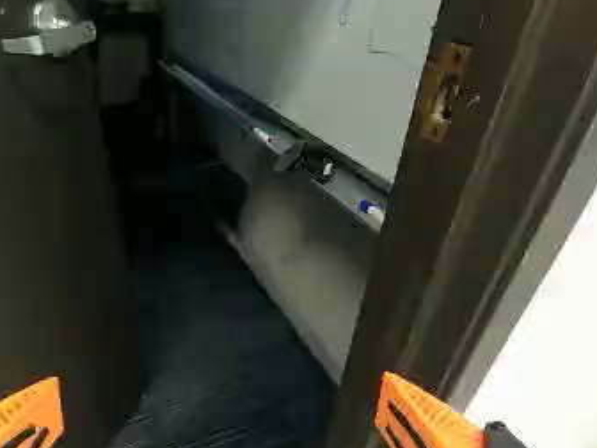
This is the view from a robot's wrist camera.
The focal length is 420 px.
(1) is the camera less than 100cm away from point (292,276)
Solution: nope
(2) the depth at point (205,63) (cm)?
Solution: 165.4cm
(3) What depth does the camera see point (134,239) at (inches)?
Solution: 74.3in
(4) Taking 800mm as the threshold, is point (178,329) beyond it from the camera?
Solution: yep
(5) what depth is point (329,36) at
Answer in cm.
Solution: 100.5cm
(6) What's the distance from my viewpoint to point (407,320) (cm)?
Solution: 41.9cm
